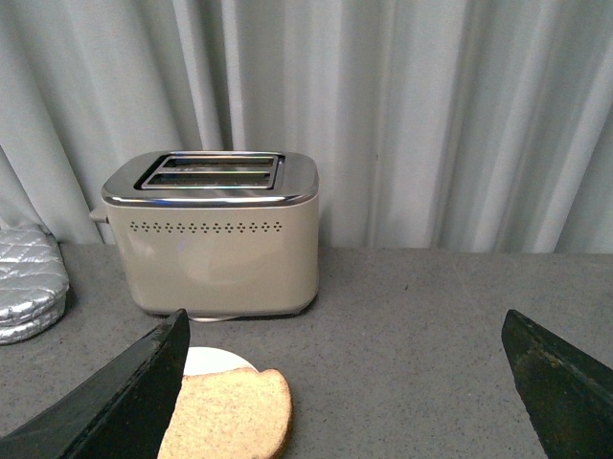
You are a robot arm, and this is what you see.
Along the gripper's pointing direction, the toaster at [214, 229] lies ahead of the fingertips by 0.294 m.
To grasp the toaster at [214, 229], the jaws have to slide left.
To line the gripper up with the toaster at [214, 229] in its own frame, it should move 0.112 m left and 0.137 m down.
